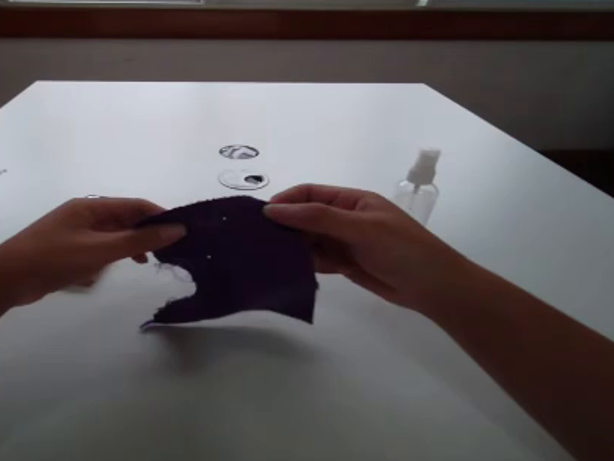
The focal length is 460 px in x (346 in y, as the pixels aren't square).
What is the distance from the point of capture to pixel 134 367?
34.4 cm

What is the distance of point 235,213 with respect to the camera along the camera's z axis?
0.317 meters

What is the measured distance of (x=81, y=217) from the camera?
290 millimetres

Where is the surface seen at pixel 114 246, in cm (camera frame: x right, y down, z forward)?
(-12.5, 1.7, 29.2)

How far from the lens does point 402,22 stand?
5.933 ft

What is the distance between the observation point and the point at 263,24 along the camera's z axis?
173.6 centimetres

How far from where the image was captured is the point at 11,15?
1350 mm

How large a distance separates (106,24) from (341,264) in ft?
6.082

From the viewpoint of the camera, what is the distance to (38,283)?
0.276 m

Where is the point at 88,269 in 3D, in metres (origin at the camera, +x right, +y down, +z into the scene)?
(-0.142, 0.037, 0.290)

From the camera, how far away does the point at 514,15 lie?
178.1cm

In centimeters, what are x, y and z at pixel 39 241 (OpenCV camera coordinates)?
(-16.8, 1.3, 27.1)

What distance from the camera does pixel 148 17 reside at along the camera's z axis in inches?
62.06
